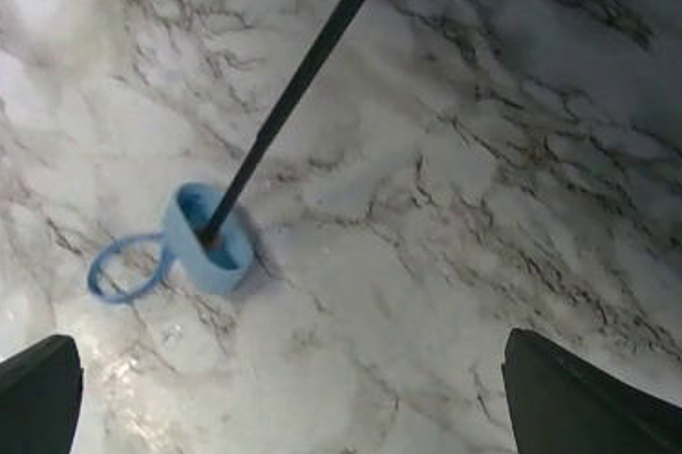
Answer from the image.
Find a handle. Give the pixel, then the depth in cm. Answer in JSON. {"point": [101, 271], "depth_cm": 38.3}
